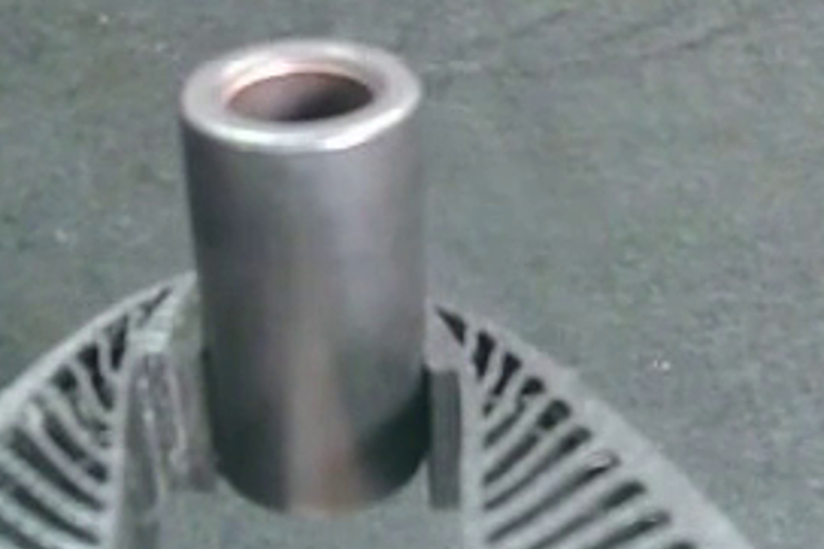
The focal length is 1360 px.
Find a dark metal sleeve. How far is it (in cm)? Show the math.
Position in the image: (298, 259)
Edge pixels: (299, 40), (309, 511)
Apparent size = sqrt((309 - 299)^2 + (511 - 40)^2) = 471 px
True size: about 4.1 cm
Depth = focal length * true size / apparent size = 1360 * 4.1 / 471 = 11.8 cm
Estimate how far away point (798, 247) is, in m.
0.214
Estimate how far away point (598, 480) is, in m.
0.101
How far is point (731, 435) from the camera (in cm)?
19.6
